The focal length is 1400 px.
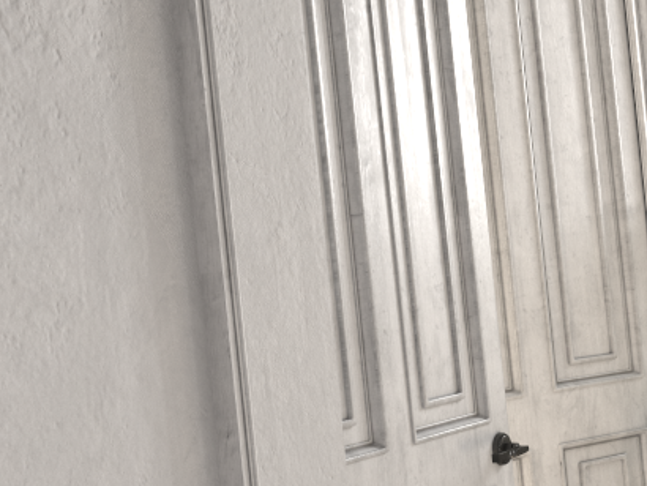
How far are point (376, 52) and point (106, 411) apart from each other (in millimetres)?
1203

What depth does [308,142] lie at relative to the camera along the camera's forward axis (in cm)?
283

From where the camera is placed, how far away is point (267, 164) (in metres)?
2.70

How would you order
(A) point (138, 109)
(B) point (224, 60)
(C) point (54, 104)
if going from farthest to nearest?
(B) point (224, 60) → (A) point (138, 109) → (C) point (54, 104)

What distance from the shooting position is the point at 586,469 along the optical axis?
165 inches

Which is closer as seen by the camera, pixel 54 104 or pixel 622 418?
pixel 54 104

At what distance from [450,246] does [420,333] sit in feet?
0.93

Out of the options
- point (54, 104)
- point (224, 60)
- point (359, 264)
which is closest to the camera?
point (54, 104)

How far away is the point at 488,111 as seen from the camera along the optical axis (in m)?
4.09

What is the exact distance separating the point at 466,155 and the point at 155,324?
4.24 ft

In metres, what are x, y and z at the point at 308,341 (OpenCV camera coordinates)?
(-0.03, 0.19, 2.75)

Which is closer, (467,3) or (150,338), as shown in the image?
(150,338)

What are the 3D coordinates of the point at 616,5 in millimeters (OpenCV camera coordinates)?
(918, -743, 4406)

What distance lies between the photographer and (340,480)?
2.79 meters

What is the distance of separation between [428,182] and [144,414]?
121 cm

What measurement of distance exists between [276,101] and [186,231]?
0.41m

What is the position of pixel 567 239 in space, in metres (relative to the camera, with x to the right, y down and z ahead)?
(0.74, -0.01, 4.24)

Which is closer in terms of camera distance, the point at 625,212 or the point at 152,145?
the point at 152,145

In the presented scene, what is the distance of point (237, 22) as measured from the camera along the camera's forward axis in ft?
8.76

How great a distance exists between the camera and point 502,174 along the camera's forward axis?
4.08 metres

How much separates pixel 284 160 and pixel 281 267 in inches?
8.5

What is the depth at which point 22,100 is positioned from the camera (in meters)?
2.18

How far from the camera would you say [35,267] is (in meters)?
2.16
